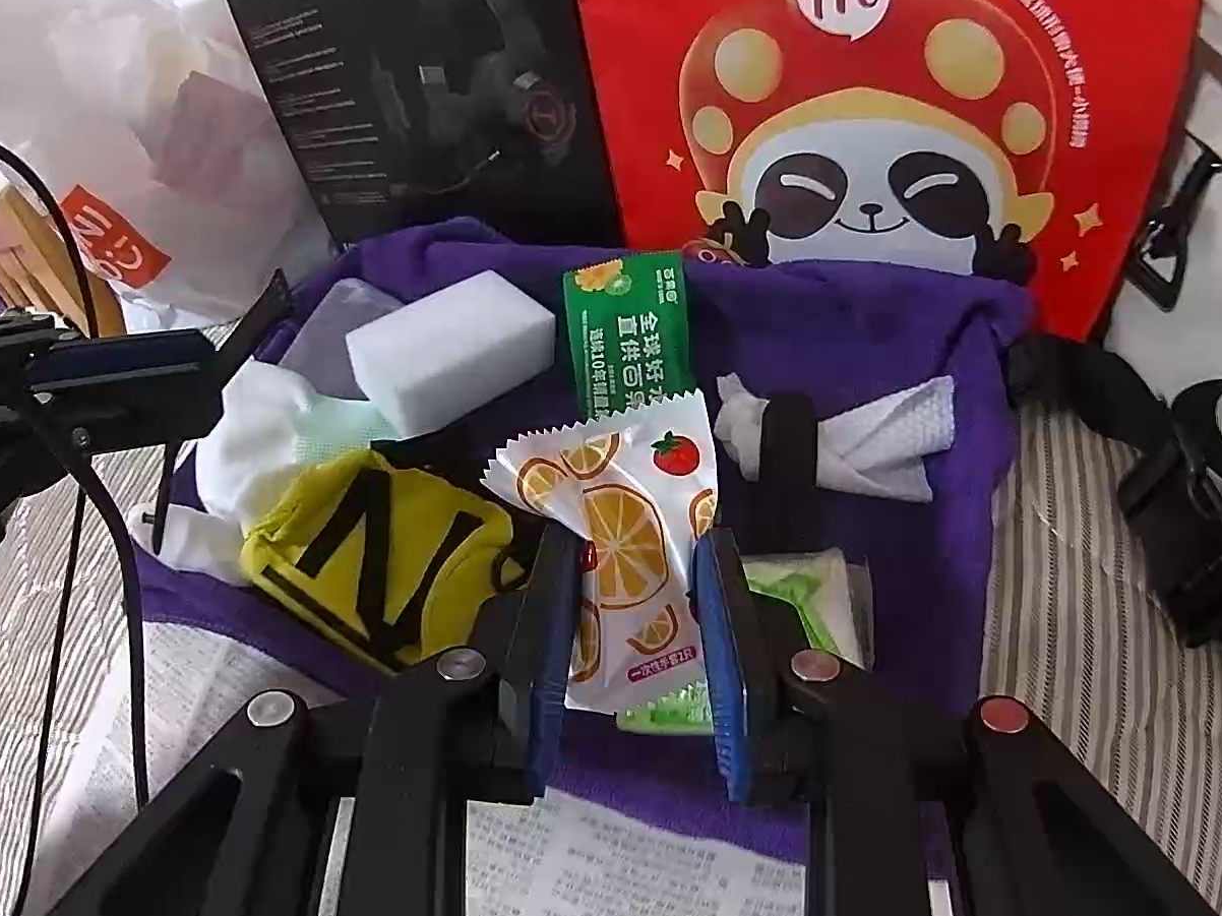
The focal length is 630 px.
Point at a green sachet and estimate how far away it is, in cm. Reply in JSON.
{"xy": [626, 331], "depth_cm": 26.0}
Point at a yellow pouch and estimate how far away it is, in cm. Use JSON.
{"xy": [377, 560], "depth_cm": 20.5}
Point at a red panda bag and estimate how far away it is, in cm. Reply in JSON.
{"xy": [880, 1], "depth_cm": 17.0}
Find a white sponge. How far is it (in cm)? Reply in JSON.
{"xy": [453, 352], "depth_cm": 24.8}
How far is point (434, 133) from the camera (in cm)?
28.4
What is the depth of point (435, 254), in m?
0.313
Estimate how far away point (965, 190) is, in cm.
20.5
